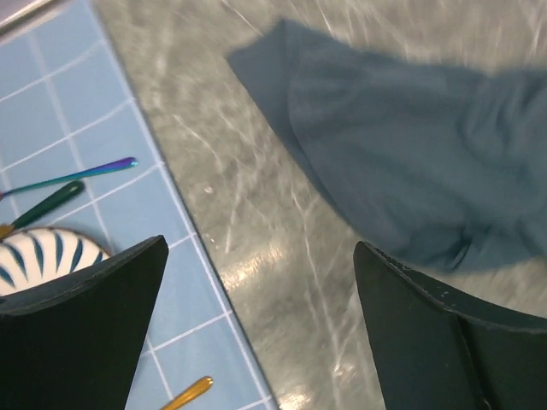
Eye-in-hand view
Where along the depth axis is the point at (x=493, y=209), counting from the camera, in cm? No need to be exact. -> 27 cm
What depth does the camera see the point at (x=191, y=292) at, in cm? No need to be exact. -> 32 cm
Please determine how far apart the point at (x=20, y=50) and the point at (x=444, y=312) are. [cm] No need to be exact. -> 51 cm
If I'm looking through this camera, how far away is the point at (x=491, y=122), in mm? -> 290 mm
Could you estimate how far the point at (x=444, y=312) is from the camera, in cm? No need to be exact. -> 7 cm
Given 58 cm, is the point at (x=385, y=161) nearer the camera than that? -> Yep
